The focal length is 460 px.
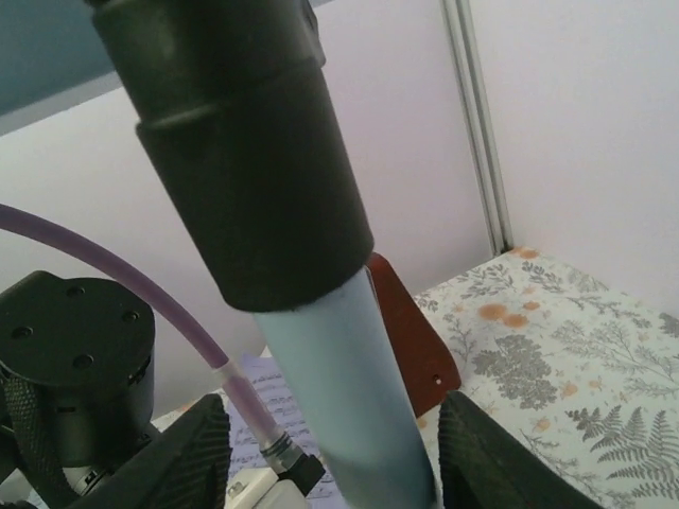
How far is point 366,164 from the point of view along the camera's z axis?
728mm

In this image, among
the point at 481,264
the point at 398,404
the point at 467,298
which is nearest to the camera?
the point at 398,404

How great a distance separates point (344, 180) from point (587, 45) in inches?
22.58

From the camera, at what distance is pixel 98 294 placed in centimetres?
18.9

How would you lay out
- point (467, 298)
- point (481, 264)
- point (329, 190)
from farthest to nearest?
point (481, 264) > point (467, 298) > point (329, 190)

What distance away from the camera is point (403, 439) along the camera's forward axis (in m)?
0.08

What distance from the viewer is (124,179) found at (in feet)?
2.06

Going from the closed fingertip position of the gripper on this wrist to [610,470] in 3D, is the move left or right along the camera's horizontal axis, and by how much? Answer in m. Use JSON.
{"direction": "right", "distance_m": 0.254}

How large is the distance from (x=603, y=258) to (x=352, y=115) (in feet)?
1.35

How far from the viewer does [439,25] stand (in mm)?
688

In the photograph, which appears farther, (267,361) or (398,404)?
(267,361)

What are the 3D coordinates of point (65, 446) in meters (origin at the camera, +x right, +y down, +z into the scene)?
(-0.109, 0.077, 0.177)

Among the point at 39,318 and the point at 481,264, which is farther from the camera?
the point at 481,264

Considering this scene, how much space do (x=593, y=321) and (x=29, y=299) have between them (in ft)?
2.04

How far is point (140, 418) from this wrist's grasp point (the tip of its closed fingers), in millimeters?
132

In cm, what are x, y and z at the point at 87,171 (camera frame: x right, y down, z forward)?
(-34.2, -11.3, 60.7)

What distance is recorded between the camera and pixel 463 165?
783 millimetres

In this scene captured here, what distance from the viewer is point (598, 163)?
1.869 ft

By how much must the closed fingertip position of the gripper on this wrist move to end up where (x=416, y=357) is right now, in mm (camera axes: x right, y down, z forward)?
(90, 86, 438)

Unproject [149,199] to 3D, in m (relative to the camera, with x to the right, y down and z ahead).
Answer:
(-0.273, -0.078, 0.646)

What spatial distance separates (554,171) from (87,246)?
2.140 feet

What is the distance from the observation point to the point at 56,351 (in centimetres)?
16.7

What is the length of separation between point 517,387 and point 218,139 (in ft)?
1.87

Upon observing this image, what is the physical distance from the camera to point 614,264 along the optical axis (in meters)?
0.62

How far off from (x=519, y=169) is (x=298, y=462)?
2.196 feet

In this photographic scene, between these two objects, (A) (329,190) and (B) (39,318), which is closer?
(A) (329,190)

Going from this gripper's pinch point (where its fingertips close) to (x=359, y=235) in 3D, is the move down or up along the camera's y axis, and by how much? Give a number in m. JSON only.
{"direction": "up", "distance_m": 0.037}
